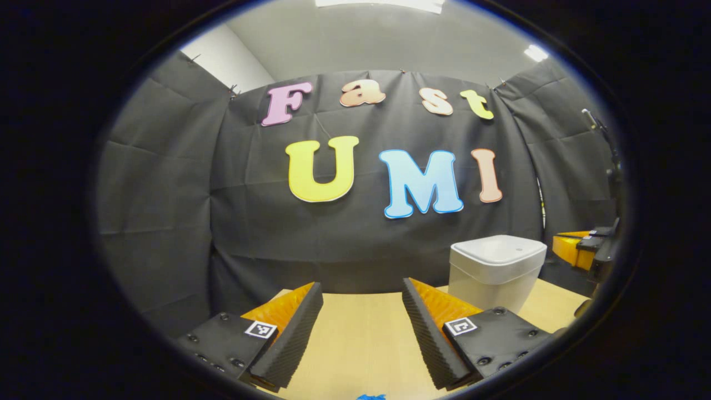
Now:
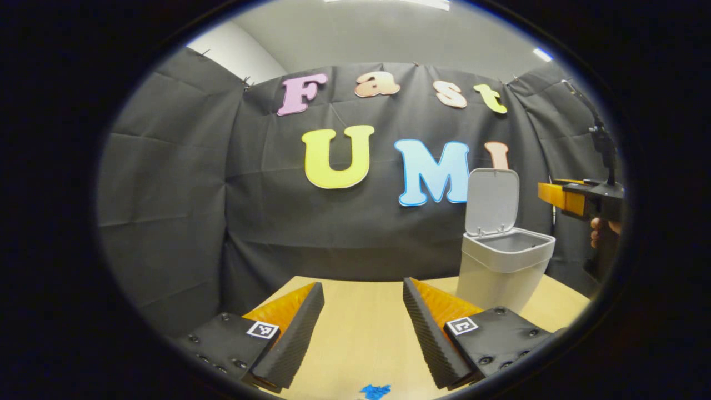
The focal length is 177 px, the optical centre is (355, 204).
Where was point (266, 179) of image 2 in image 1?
[251, 192]
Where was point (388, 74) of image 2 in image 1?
[374, 82]
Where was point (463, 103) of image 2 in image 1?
[449, 110]
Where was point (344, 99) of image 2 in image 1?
[329, 108]
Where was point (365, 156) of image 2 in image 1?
[350, 168]
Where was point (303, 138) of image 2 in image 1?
[287, 150]
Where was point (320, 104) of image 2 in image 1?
[304, 115]
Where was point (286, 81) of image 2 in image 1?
[272, 90]
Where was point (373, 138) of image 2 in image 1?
[358, 149]
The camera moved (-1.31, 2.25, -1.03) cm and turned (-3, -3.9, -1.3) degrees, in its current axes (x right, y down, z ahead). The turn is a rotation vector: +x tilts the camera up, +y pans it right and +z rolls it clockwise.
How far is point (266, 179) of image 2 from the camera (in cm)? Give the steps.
In image 1: (251, 192)
Lens distortion: too large to triangulate
Estimated depth ≈ 80.1 cm
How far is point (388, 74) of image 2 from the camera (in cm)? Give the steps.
In image 1: (374, 82)
Lens distortion: too large to triangulate
Estimated depth ≈ 70.6 cm
